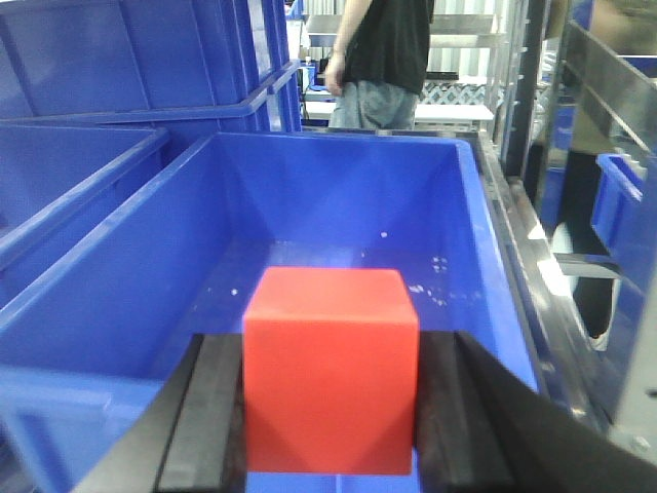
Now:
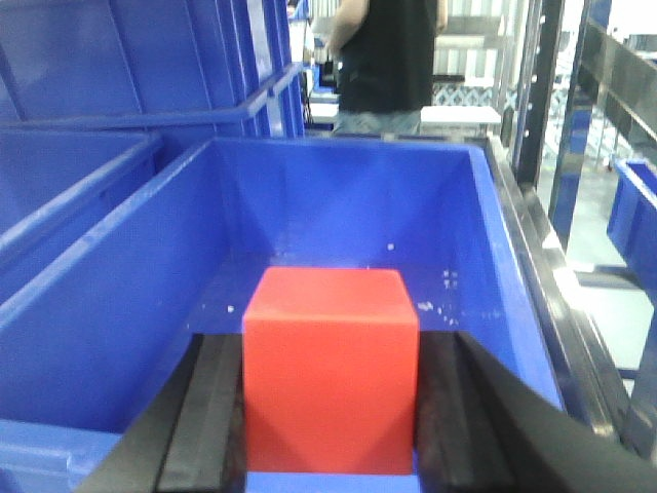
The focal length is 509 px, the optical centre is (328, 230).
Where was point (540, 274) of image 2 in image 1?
[525, 264]
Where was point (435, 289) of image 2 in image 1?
[425, 273]
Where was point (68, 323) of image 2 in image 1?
[90, 299]
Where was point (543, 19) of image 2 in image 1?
[528, 18]
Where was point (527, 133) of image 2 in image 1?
[514, 128]
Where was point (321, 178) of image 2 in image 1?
[319, 170]
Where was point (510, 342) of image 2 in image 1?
[487, 311]
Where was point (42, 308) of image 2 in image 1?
[69, 284]
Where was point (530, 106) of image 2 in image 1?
[516, 103]
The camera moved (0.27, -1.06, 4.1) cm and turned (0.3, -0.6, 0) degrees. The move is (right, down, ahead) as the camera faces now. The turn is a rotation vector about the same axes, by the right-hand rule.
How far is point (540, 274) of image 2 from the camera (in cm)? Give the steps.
In image 1: (525, 264)
Lens distortion: small
Corrected for the turn = (525, 264) rotated by (-0.3, 0.6, 0) degrees = (531, 267)
Parallax in x = 531 - 540 = -9 px, too small to triangulate
Estimated depth ~ 66.6 cm
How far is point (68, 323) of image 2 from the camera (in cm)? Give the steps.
In image 1: (90, 299)
Lens distortion: small
Corrected for the turn = (90, 299) rotated by (-0.3, 0.6, 0) degrees = (96, 301)
Parallax in x = 96 - 68 = 28 px
Pixels from centre = 96 - 328 = -232 px
Depth = (focal length * move right - pixels from centre * move ahead) / parallax = (509 * 0.27 - (-232) * 4.1) / 28 = (137.43 - (-951.2)) / 28 = 1088.63 / 28 = 38.9 cm
